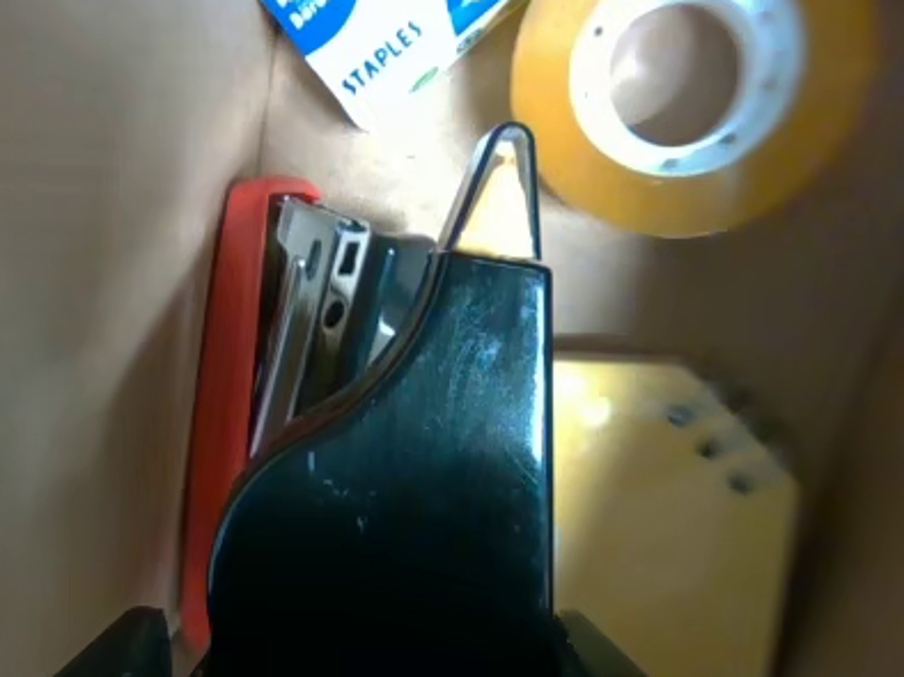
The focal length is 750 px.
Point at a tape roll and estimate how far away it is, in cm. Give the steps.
Pixel: (691, 131)
Opposite edges: (512, 105), (861, 105)
Apparent span = 861 - 512 = 349 px
True span ≈ 5.5 cm
Depth = focal length × true span / apparent span = 750 × 5.5 / 349 = 11.8 cm
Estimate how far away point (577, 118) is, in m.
0.126
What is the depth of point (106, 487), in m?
0.125
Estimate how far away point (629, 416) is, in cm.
14.1
